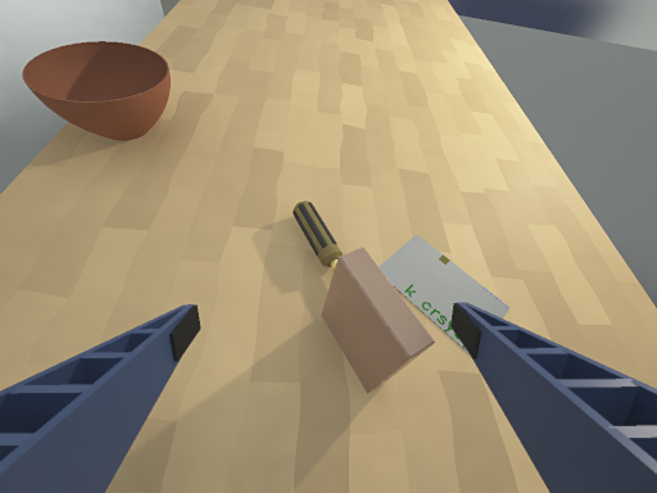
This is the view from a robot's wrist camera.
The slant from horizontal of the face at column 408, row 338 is 0°.
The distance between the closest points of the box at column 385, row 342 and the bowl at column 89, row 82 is 0.202 m.
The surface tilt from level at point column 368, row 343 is 90°.
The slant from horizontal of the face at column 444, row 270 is 0°.
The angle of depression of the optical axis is 53°.
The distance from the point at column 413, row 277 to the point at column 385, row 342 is 0.102 m.
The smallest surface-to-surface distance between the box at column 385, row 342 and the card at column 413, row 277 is 0.041 m.
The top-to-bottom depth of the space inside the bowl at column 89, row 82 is 0.043 m.
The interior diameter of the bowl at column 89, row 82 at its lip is 0.095 m.
